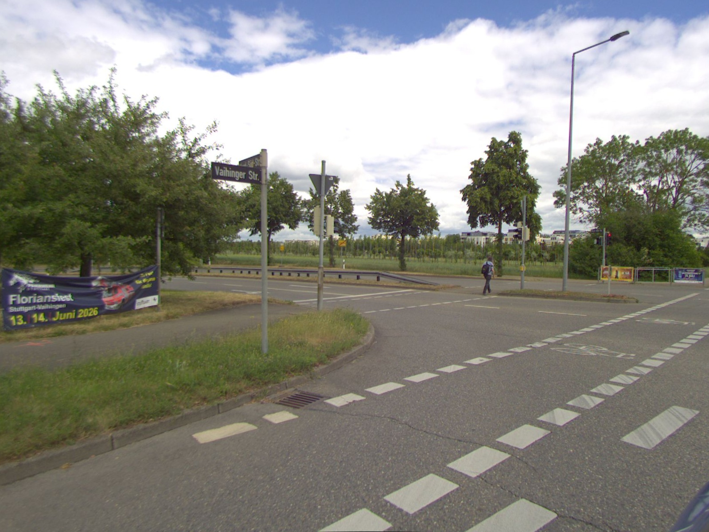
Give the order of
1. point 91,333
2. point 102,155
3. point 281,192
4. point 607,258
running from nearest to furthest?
point 91,333 → point 102,155 → point 607,258 → point 281,192

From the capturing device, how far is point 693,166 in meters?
37.2

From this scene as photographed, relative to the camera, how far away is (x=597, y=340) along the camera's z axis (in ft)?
27.4

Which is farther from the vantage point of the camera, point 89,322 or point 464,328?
point 464,328

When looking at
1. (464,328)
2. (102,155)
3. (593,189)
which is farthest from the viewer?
(593,189)

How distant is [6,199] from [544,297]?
17.9 meters

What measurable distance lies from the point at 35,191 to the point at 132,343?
6.05 metres

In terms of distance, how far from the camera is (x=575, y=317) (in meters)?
12.0

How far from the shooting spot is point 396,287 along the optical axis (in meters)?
25.0

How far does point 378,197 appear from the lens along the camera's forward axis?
42164mm

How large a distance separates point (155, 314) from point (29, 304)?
10.4 feet

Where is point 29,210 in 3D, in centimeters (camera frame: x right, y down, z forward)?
(-680, -112, 946)

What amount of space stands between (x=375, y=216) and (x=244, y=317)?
32.3 meters

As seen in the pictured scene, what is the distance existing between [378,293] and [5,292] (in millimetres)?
15931

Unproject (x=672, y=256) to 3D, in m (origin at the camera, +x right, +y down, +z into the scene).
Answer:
(24.78, -0.72, 33.38)

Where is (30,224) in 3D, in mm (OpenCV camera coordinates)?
(-7760, -946, 10830)

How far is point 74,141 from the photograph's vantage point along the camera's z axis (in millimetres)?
10834

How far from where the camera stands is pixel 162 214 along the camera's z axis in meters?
12.6

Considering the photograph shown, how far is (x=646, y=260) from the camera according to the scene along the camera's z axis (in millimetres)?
32936

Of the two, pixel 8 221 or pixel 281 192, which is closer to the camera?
pixel 8 221

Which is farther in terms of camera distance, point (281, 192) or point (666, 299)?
point (281, 192)

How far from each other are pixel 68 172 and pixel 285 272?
109 feet

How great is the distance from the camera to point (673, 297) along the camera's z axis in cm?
1775
